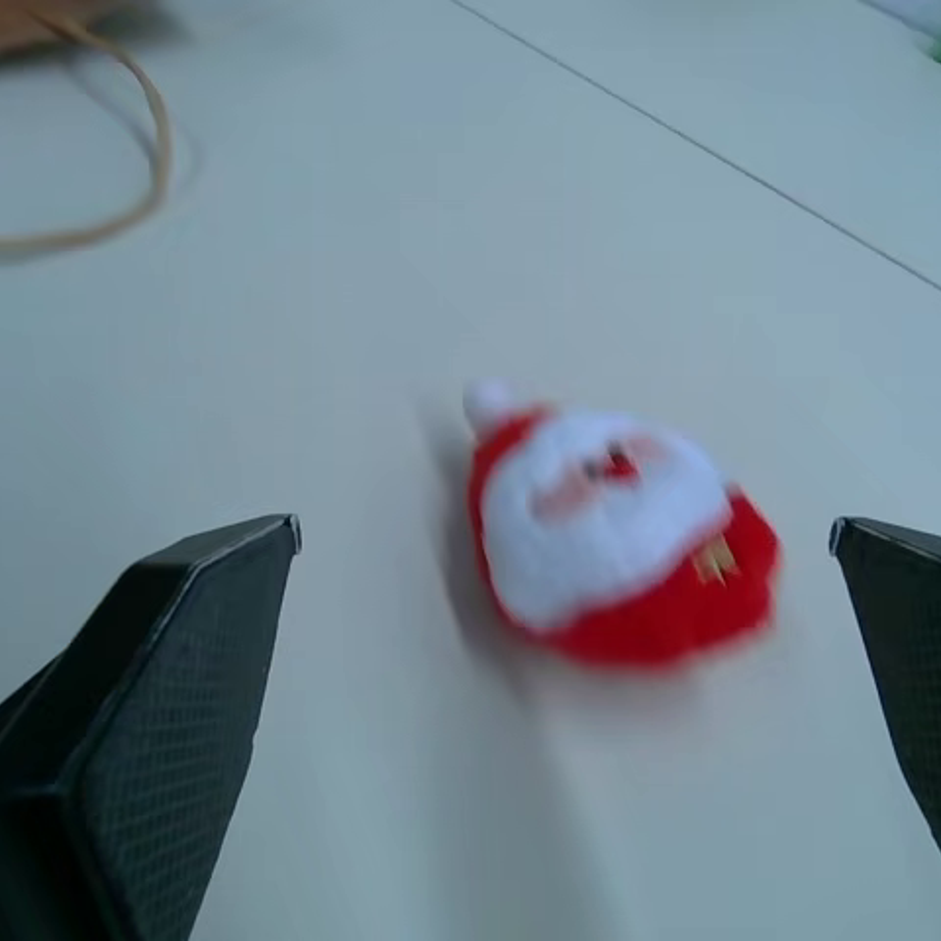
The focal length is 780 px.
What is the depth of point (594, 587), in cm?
14.8
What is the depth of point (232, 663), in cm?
8.0
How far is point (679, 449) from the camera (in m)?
0.17
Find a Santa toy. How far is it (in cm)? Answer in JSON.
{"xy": [624, 557], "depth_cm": 14.9}
